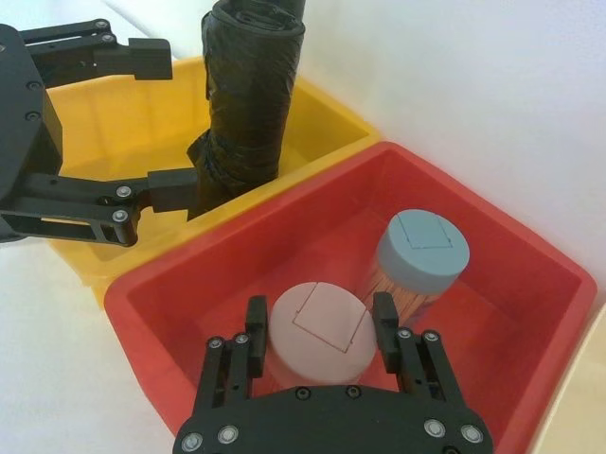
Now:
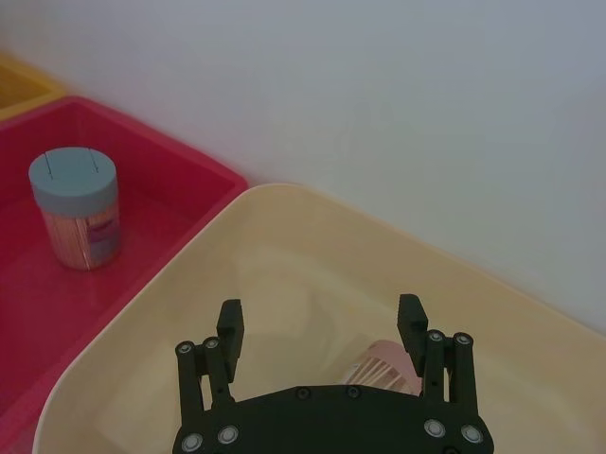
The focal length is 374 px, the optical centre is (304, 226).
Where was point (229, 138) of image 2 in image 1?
[571, 218]
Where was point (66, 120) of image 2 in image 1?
[377, 166]
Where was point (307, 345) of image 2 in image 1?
out of view
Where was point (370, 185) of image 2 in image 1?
out of view
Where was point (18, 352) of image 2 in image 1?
hidden
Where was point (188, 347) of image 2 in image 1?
on the gripper
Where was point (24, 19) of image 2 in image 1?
[358, 61]
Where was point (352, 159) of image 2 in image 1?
out of view
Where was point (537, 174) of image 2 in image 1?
out of view
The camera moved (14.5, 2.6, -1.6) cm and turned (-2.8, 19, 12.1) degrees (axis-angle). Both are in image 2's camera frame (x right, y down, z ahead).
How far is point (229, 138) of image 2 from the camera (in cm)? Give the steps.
Same point in image 1: (571, 218)
Lens distortion: small
With the camera's turn undone = (571, 218) rotated by (2.8, -19, -12.1) degrees = (409, 166)
Disparity in x = 409 - 229 = 180 px
Pixels from centre = 409 - 304 = 105 px
Depth = (focal length · move right - pixels from centre · move ahead) / disparity = (374 · 14.5 - 105 · (-1.6)) / 180 = (5423 - (-168)) / 180 = 5591 / 180 = 31.1 cm
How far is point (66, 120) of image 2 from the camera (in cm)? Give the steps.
Same point in image 1: (377, 166)
Lens distortion: small
With the camera's turn undone = (377, 166) rotated by (2.8, -19, -12.1) degrees = (236, 146)
Disparity in x = 236 - 66 = 170 px
Pixels from centre = 236 - 304 = -68 px
Depth = (focal length · move right - pixels from centre · move ahead) / disparity = (374 · 14.5 - (-68) · (-1.6)) / 170 = (5423 - 108.8) / 170 = 5314.2 / 170 = 31.3 cm
